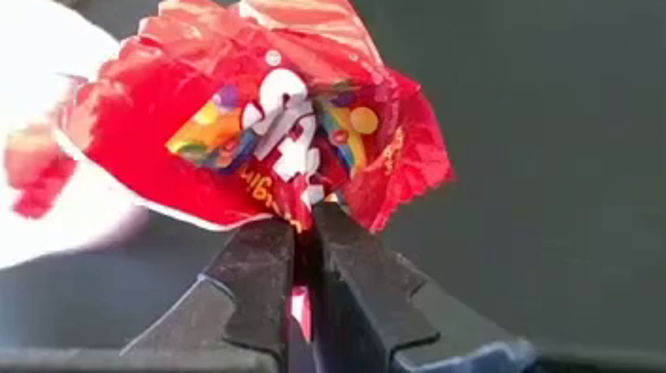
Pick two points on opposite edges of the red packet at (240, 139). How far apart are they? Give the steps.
True size ~ 5.1 cm
Endpoints: (154, 208), (371, 38)
Size in pixels = sqrt((371 - 154)**2 + (208 - 38)**2) = 276 px
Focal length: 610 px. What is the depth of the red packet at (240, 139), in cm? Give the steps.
Distance = focal length * true size / size in pixels = 610 * 5.1 / 276 = 11.3 cm
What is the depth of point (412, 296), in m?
0.070
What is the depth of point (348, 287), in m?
0.074
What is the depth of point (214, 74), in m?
0.108
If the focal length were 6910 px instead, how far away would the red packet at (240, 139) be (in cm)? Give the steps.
Distance = focal length * true size / size in pixels = 6910 * 5.1 / 276 = 127.7 cm
